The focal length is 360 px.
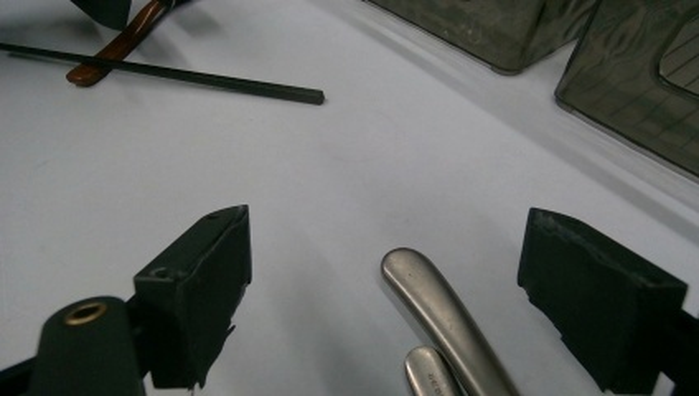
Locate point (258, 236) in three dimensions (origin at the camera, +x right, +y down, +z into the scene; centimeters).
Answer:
(-3.7, 1.6, 14.7)

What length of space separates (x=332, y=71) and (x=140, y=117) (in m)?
0.113

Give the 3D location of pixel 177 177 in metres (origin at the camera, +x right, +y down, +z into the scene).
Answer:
(-0.082, -0.010, 0.171)

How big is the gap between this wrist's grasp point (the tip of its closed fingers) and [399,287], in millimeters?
30

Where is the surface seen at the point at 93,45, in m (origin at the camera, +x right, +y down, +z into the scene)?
(-0.185, -0.110, 0.256)

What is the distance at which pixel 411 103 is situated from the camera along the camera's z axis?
0.633 feet

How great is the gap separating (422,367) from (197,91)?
7.58 inches

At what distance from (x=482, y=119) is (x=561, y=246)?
0.116 m

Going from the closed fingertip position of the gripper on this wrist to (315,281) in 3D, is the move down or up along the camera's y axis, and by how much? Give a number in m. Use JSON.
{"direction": "down", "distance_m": 0.024}

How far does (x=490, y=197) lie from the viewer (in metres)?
0.151

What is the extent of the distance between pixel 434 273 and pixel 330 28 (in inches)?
7.57

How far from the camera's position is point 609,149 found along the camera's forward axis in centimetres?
16.4

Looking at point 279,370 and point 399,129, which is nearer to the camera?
point 279,370

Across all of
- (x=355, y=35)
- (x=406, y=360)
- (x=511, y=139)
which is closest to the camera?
(x=406, y=360)

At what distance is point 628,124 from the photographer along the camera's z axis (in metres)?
0.160

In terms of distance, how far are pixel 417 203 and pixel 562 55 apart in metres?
0.143

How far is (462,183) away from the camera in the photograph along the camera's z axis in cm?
15.7

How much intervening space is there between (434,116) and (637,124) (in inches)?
3.48

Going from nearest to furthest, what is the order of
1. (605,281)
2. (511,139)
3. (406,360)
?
(605,281) → (406,360) → (511,139)

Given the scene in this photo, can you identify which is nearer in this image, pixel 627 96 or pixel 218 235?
pixel 218 235

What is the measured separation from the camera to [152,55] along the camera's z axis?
0.798 ft

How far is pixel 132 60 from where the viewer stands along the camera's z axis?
0.789 ft

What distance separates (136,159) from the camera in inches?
7.11

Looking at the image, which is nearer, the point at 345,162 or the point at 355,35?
the point at 345,162

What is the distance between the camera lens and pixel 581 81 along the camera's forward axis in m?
0.169

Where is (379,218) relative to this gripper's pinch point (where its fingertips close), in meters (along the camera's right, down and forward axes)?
(0.004, 0.002, 0.036)

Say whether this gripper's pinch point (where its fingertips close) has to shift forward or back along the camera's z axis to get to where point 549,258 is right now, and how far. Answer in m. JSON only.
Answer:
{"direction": "back", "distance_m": 0.030}
